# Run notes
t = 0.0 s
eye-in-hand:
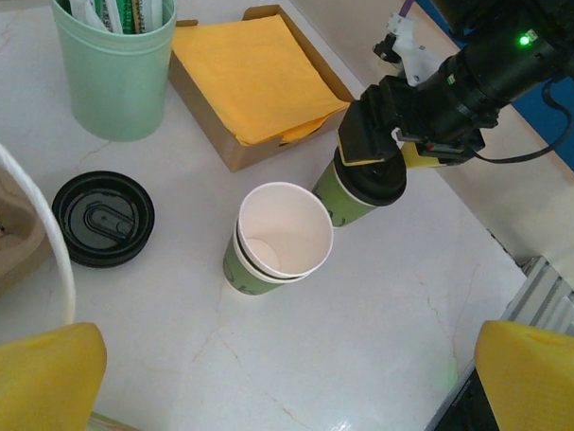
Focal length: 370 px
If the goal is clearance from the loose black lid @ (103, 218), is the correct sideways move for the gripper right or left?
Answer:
right
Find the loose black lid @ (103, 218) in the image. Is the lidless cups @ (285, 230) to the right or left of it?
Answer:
right
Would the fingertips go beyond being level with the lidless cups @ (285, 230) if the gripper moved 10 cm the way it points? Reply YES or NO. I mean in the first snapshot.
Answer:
NO.
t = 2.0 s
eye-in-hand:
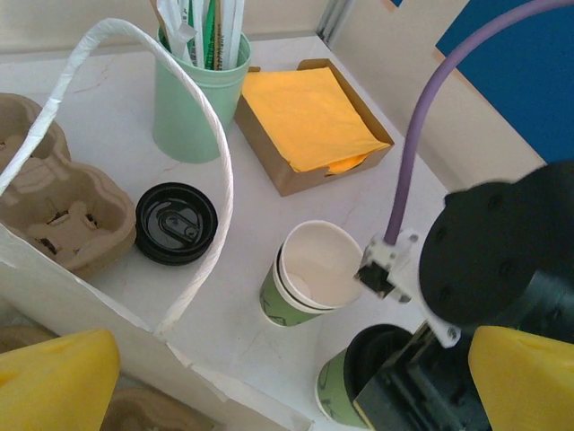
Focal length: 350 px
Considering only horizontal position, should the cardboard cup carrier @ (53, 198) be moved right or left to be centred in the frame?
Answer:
right
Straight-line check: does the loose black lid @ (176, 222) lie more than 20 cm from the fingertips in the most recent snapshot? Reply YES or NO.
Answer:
YES.
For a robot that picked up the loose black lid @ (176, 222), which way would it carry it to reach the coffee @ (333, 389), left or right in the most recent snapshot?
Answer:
right
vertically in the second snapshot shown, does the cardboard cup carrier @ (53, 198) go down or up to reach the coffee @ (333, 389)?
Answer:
down
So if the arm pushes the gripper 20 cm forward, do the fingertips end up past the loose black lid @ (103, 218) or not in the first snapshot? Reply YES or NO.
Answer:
NO.
